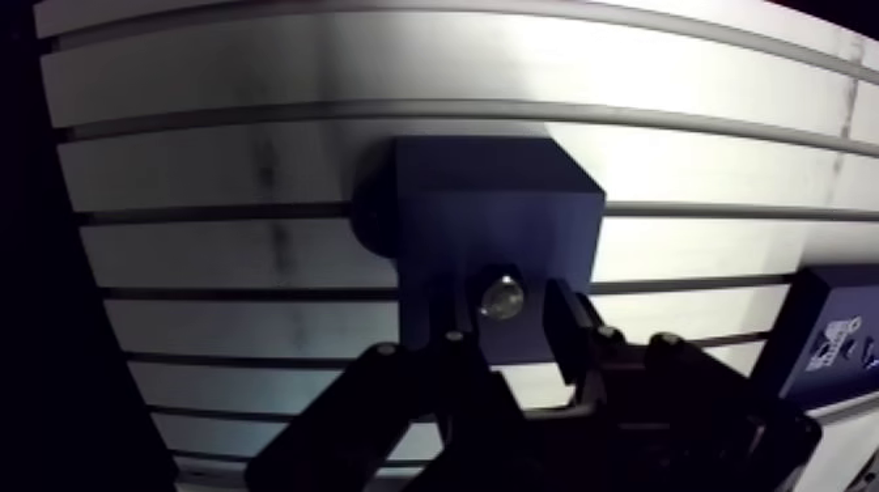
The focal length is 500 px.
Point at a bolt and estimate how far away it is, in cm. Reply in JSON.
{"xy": [501, 295], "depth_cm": 17.8}
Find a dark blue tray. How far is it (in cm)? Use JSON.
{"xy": [814, 321], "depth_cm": 26.3}
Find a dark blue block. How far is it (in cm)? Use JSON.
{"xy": [497, 196], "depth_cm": 17.0}
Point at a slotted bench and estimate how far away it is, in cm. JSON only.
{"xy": [236, 262], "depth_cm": 25.6}
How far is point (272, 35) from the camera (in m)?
0.202
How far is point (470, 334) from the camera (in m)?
0.138
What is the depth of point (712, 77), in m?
0.215
